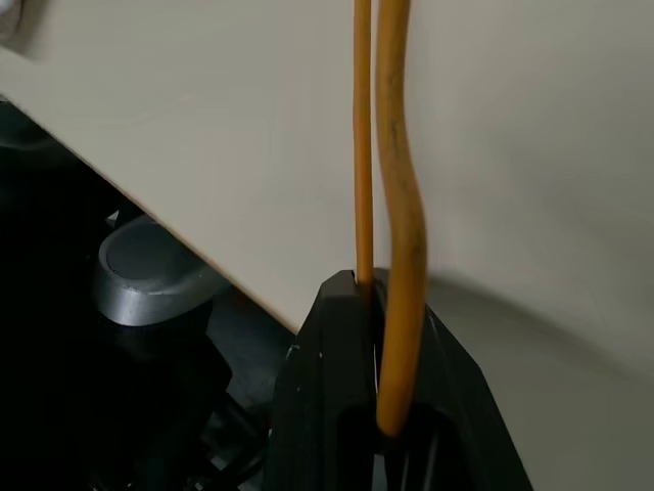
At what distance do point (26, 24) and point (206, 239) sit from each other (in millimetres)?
126

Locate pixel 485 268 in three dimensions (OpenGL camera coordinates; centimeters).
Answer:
(3.7, -0.5, -8.9)

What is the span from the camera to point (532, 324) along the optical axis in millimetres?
88

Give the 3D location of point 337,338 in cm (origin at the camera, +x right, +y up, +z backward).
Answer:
(0.3, -1.5, -6.7)

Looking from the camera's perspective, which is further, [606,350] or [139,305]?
[139,305]

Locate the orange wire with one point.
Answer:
(393, 205)

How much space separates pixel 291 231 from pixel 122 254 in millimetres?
234

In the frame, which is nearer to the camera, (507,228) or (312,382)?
(312,382)

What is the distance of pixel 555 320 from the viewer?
0.09m

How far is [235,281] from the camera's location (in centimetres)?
12.7

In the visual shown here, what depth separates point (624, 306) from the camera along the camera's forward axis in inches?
3.15

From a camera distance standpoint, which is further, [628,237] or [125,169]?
[125,169]

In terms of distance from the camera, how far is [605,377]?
3.26 inches

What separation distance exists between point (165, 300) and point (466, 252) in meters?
0.26

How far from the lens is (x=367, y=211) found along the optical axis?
0.310ft

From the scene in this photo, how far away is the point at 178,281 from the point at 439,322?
10.30 inches

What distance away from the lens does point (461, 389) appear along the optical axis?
62mm

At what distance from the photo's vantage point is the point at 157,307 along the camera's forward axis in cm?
30.0
